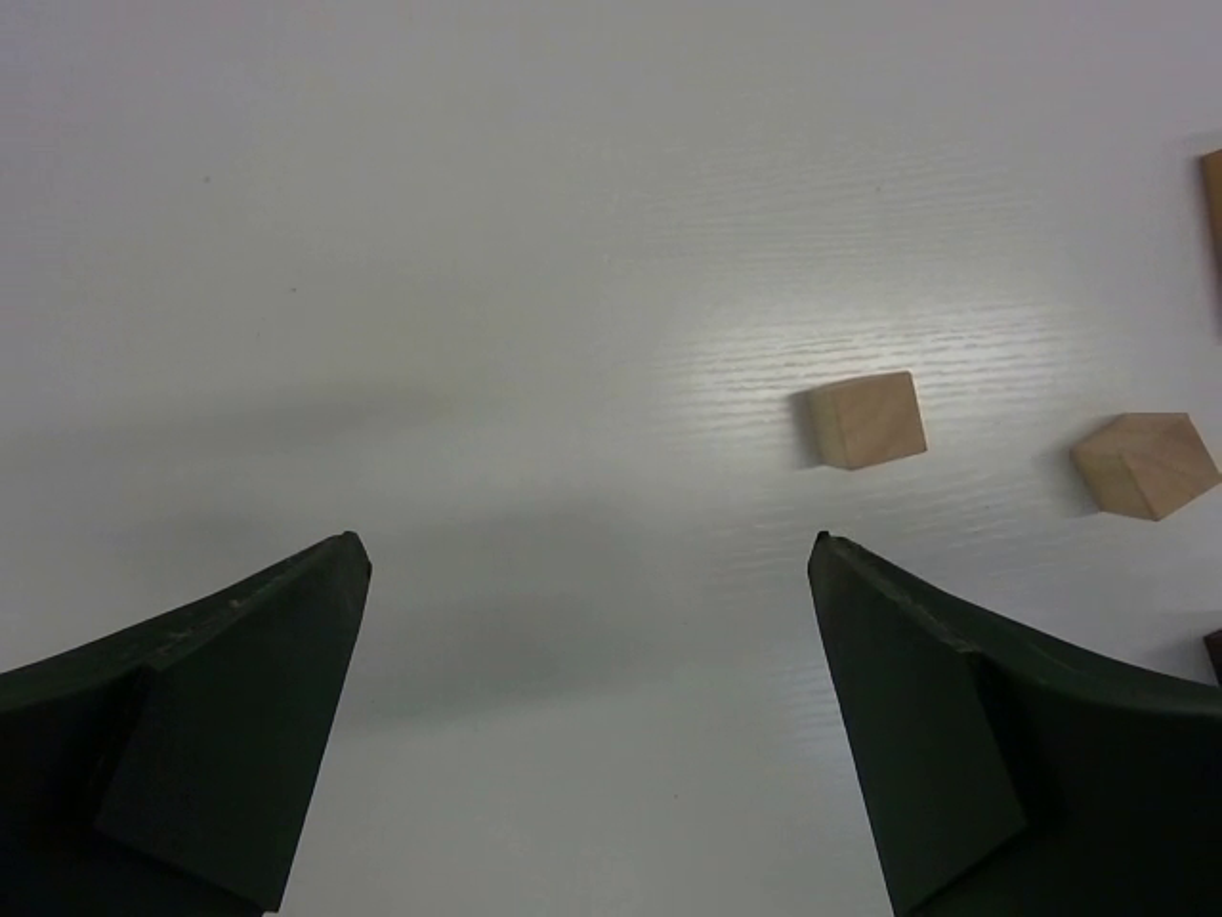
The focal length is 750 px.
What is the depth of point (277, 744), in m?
0.11
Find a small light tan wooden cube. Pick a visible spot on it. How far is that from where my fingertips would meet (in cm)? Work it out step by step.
Where the fingertips would meet: pixel (584, 552), depth ≈ 14.9 cm
Small light tan wooden cube: pixel (1148, 463), depth ≈ 26.7 cm
Ahead = object depth − fingertip depth = 26.7 − 14.9 = 11.8 cm
Right of the fingertips ≈ 19.8 cm
Down from the fingertips ≈ -1.7 cm
Total distance = √(ahead² + right² + down²) = √(11.8² + 19.8² + (-1.7)²) = 23.1 cm
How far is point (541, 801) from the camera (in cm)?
29.4
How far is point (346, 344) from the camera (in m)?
0.28
